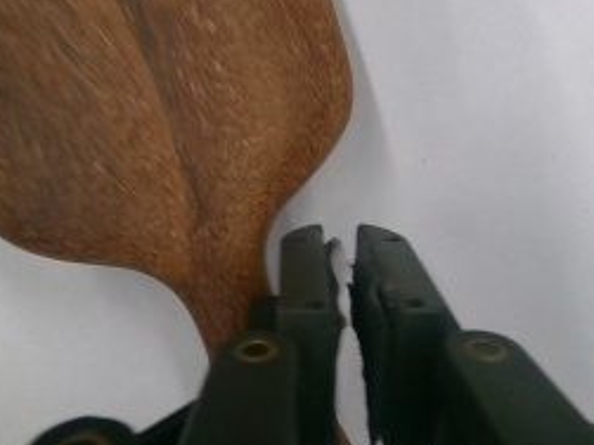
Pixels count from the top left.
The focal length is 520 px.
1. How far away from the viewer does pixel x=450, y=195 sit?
About 0.137 m
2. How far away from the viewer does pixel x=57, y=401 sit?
About 0.126 m
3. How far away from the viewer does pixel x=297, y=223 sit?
About 0.129 m
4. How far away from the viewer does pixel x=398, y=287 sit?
About 0.081 m
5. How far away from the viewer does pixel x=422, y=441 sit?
About 0.073 m
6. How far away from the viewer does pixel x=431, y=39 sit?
About 0.141 m
